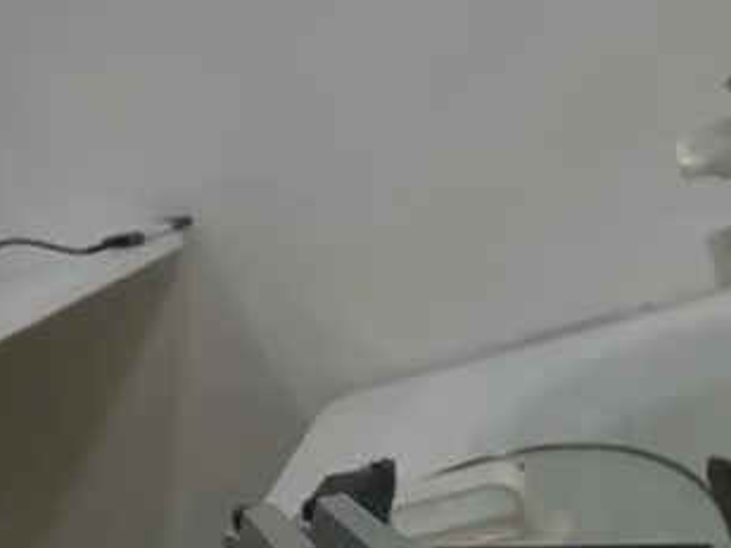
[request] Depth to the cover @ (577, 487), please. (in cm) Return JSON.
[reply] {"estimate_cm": 49}
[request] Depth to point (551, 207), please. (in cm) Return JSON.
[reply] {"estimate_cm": 73}
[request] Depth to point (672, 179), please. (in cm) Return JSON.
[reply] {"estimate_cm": 70}
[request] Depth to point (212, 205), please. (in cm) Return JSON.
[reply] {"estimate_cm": 81}
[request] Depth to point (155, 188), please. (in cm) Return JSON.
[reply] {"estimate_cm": 82}
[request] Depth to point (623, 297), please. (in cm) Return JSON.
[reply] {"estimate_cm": 74}
